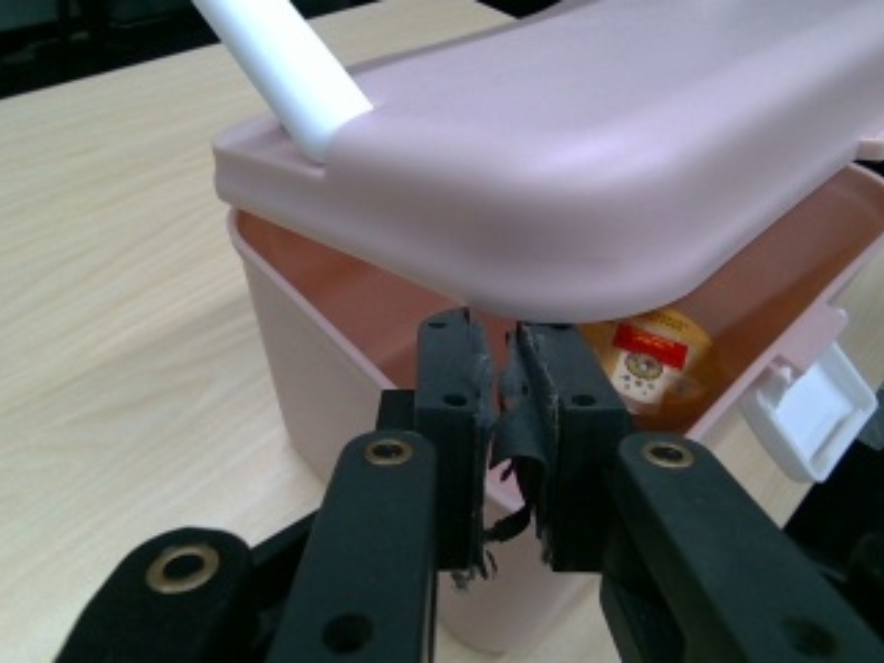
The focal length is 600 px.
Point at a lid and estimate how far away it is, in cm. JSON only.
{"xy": [578, 150], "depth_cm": 9.1}
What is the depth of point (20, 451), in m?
0.271
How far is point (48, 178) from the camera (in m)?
0.410
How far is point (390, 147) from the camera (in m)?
0.112
